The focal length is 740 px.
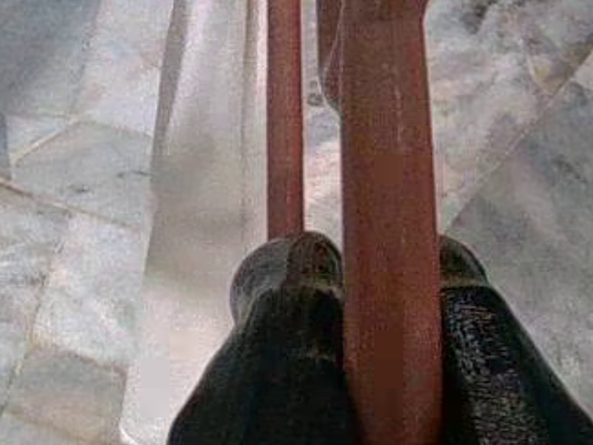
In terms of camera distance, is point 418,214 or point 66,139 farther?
point 66,139

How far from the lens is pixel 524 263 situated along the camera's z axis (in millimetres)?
850

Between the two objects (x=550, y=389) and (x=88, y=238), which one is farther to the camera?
(x=88, y=238)

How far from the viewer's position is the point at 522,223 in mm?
878

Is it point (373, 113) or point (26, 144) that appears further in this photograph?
point (26, 144)

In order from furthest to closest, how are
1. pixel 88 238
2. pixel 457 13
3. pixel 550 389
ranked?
1. pixel 457 13
2. pixel 88 238
3. pixel 550 389

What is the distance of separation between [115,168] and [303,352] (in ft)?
2.684

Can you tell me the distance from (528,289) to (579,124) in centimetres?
27.0

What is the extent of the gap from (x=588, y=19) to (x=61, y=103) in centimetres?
74.7

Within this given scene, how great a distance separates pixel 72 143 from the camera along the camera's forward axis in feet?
2.835

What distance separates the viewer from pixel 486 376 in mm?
63

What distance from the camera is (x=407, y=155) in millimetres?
69

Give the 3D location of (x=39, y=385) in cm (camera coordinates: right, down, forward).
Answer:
(-25.0, 15.9, 71.4)

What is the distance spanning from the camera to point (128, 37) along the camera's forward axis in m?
0.953

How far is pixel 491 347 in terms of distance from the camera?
0.217 feet

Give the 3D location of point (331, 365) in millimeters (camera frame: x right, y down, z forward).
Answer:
(3, 13, 64)

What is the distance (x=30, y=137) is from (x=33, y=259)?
0.160 metres

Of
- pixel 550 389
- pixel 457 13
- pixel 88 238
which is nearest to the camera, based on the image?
pixel 550 389

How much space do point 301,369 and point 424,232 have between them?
0.055ft

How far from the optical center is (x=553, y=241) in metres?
0.870

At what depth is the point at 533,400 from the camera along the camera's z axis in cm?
6.1

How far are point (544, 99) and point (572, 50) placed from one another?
0.362ft

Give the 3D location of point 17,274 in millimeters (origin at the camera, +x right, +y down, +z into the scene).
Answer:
(-290, 55, 772)
